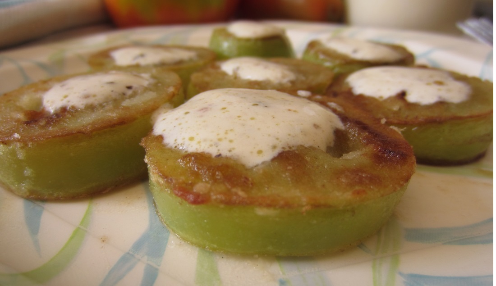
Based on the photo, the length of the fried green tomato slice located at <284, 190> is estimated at 6.0 centimeters.
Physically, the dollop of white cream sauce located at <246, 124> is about 4.9 centimeters in length.
